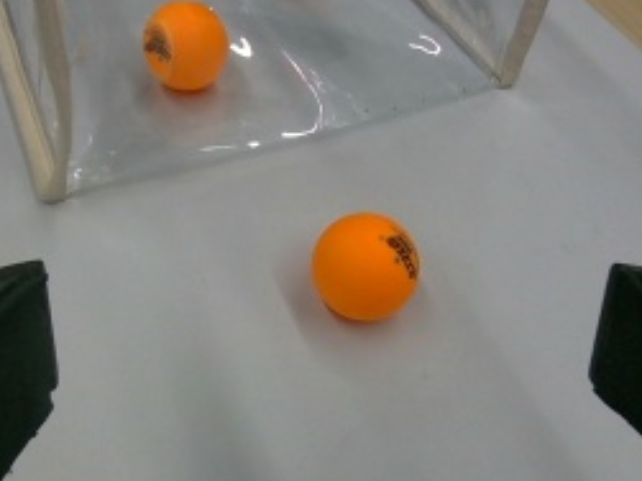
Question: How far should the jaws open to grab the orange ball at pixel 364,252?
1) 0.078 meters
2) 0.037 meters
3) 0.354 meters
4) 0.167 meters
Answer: 2

